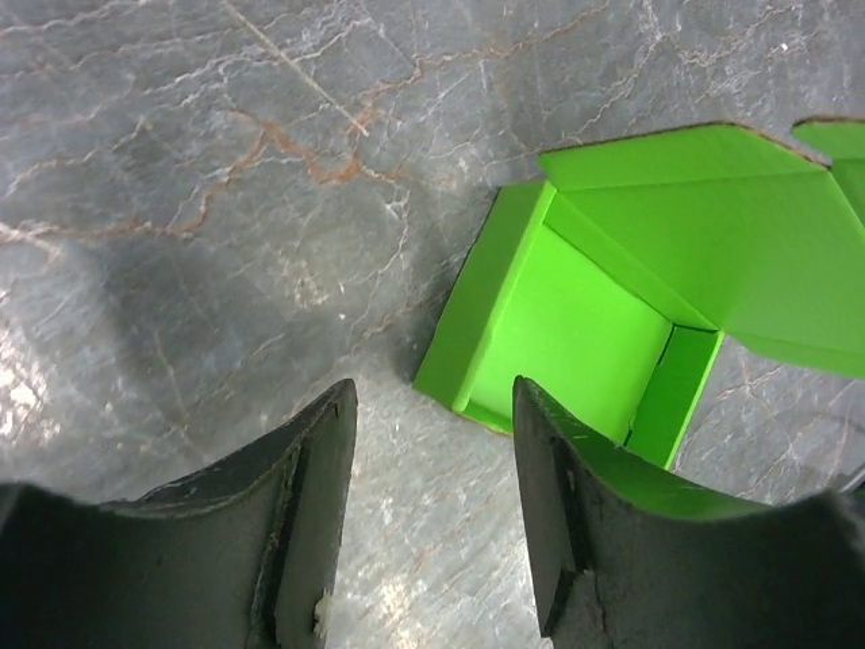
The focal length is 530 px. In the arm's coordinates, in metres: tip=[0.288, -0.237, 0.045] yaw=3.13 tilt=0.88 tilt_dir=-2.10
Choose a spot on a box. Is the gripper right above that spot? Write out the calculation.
Box: at (611, 271)
Spot straight below the gripper: (380, 371)
Offset right in the image ~ 0.102 m
Offset up in the image ~ 0.031 m
Image right, in the arm's axes = (cos(yaw), sin(yaw)) = (cos(3.13), sin(3.13)) = (-1.000, 0.012)
Image up, in the arm's axes = (-sin(yaw), cos(yaw)) = (-0.012, -1.000)
Move = offset right * image right + offset up * image up = 0.102 * (-1.000, 0.012) + 0.031 * (-0.012, -1.000) = (-0.102, -0.030) m
Goal = tip + move = (0.288, -0.237) + (-0.102, -0.030) = (0.186, -0.267) m
Length of the move = sqrt((-0.102)**2 + (-0.030)**2) = 0.106 m
Lined up (within 0.02 m)? 0.106 >= 0.02, so no
